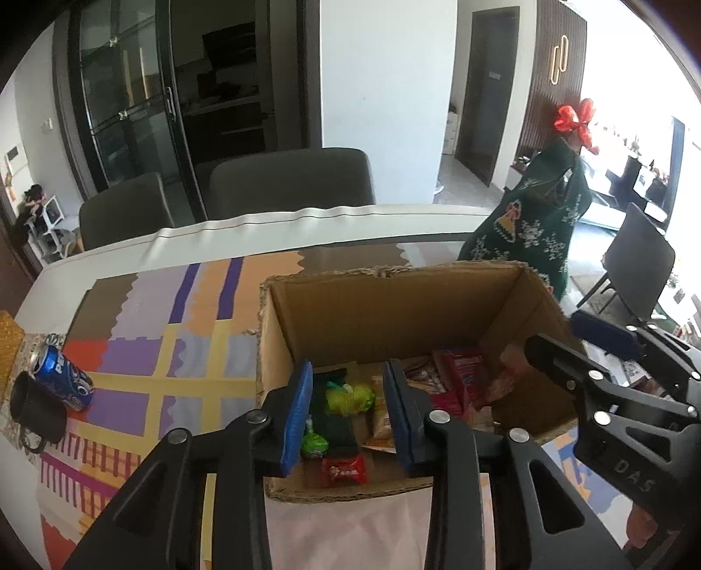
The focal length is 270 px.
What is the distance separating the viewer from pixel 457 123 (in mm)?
2630

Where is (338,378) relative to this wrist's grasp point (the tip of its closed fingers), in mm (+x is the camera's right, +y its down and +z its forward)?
(-9, 50, 145)

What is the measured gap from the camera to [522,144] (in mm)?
1715

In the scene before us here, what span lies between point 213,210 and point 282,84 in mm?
971

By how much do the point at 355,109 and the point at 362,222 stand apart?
2.732 ft

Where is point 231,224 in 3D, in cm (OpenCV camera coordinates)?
(-24.1, -15.4, 51.1)

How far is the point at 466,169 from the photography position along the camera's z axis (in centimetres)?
266.0

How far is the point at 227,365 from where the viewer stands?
0.303 meters

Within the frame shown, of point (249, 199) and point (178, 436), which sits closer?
point (178, 436)

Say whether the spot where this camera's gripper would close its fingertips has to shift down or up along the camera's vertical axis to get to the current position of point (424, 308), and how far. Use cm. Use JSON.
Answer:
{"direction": "up", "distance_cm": 2.5}

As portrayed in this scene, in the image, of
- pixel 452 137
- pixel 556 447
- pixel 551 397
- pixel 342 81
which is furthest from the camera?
pixel 452 137

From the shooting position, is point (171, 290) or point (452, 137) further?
point (452, 137)

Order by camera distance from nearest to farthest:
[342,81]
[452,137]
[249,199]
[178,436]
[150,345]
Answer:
[178,436]
[150,345]
[249,199]
[342,81]
[452,137]

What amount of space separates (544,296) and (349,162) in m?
0.482

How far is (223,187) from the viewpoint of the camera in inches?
20.27

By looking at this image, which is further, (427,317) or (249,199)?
(249,199)

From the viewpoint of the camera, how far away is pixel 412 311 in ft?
0.762

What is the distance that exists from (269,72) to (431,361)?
1.471 m

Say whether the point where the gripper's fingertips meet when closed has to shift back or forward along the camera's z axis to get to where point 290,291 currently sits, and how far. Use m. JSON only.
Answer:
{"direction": "forward", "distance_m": 0.065}

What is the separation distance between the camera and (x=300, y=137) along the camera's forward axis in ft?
3.945

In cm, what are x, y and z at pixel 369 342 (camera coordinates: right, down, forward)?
(2.2, 4.4, 26.5)

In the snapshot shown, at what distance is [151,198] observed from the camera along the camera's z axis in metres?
0.556

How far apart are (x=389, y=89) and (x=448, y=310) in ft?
3.787

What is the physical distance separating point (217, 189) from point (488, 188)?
2689 mm

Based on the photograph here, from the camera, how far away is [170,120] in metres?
0.912

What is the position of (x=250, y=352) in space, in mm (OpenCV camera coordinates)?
(-121, 68, 317)

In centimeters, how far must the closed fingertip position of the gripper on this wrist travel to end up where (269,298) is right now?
8.7
